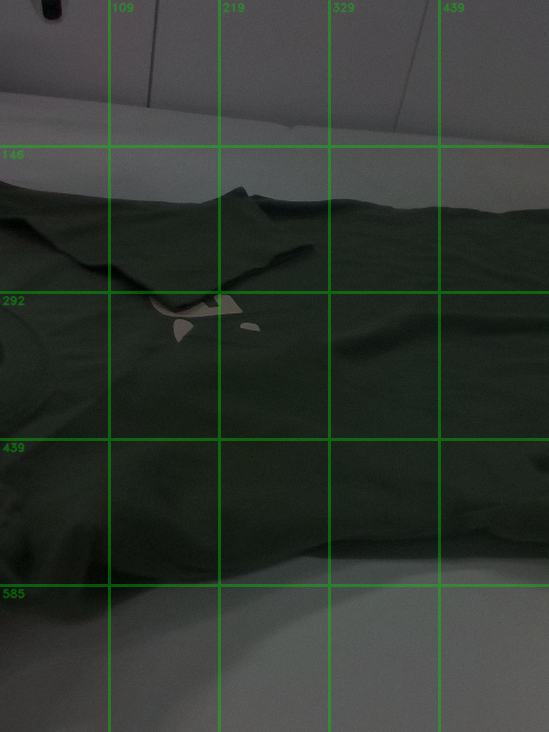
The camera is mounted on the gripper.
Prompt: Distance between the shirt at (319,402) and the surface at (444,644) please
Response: about 137mm

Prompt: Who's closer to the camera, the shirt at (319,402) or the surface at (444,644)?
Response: the surface at (444,644)

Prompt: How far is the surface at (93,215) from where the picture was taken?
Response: about 506mm

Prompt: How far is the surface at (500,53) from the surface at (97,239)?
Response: about 892mm

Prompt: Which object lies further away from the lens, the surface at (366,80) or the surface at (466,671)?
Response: the surface at (366,80)

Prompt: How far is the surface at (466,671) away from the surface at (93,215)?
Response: about 394mm

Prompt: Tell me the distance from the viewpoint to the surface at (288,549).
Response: about 271mm

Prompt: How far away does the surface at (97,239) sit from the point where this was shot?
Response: about 478mm

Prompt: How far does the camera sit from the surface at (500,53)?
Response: about 1105mm

